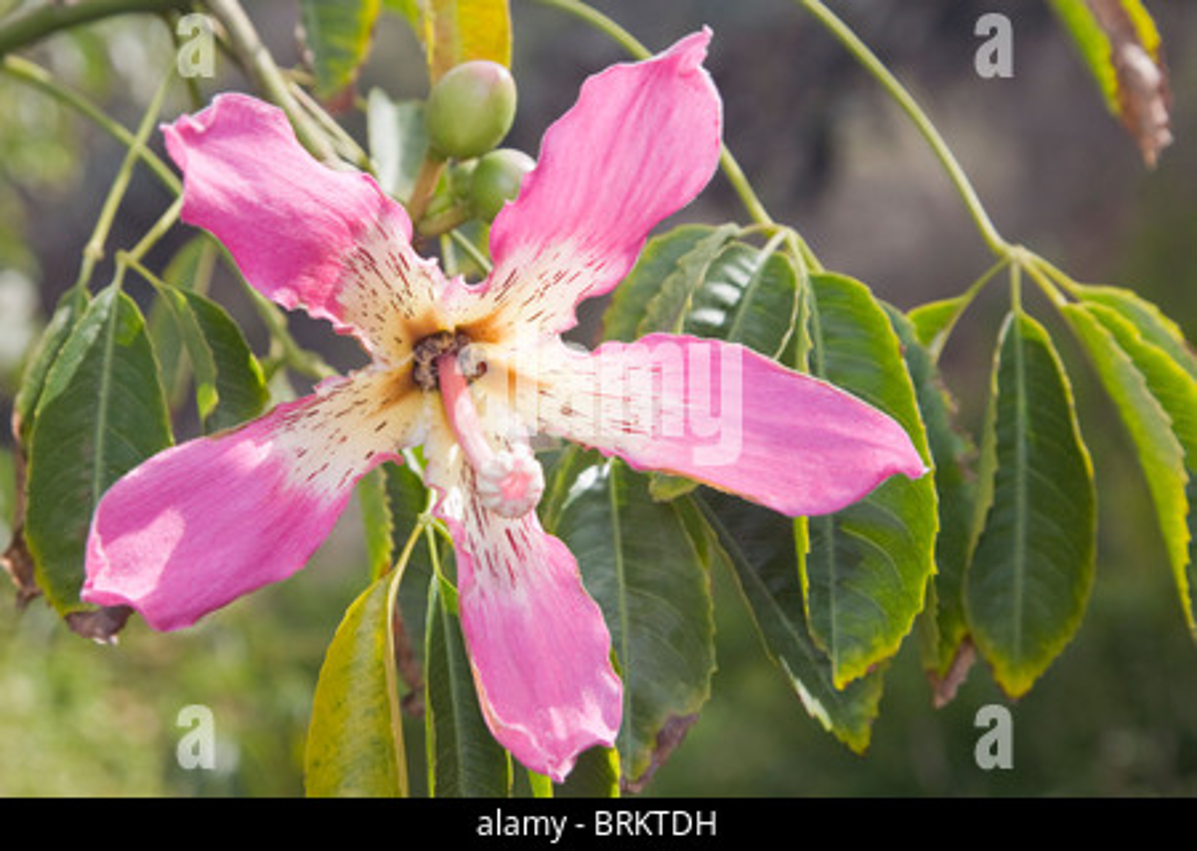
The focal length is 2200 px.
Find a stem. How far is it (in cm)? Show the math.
Pixel: (121, 187)
Endpoints: (78, 288), (168, 73)
Size in pixels = √((168 - 78)² + (288 - 73)²) = 233 px
Physical size ≈ 4.3 cm
Distance = focal length · physical size / size in pixels = 2200 · 4.3 / 233 = 40.6 cm
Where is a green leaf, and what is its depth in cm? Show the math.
Pixel: (876, 525)
Endpoints: (860, 285), (871, 668)
Size in pixels = √((871 - 860)² + (668 - 285)²) = 383 px
Physical size ≈ 6.2 cm
Distance = focal length · physical size / size in pixels = 2200 · 6.2 / 383 = 35.6 cm
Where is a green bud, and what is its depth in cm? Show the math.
Pixel: (472, 110)
Endpoints: (440, 152), (498, 65)
Size in pixels = √((498 - 440)² + (152 - 65)²) = 105 px
Physical size ≈ 1.7 cm
Distance = focal length · physical size / size in pixels = 2200 · 1.7 / 105 = 35.6 cm
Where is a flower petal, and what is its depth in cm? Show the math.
Pixel: (716, 421)
Endpoints: (514, 368), (924, 469)
Size in pixels = √((924 - 514)² + (469 - 368)²) = 422 px
Physical size ≈ 6.4 cm
Distance = focal length · physical size / size in pixels = 2200 · 6.4 / 422 = 33.4 cm
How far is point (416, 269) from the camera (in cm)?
34.8
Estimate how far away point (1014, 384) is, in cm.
40.0
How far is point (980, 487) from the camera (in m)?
0.39
